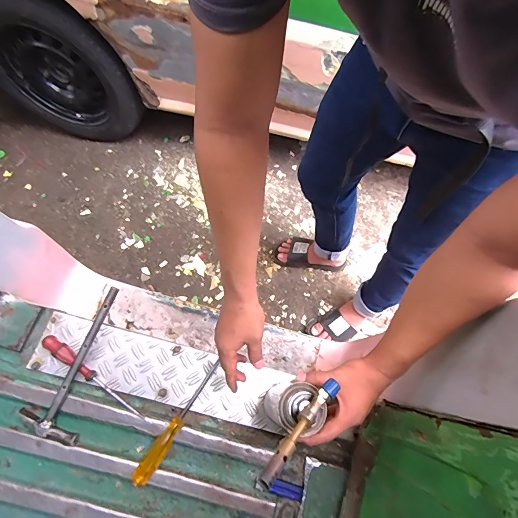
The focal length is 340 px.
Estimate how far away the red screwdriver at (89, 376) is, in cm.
59.0
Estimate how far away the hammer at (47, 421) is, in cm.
57.7
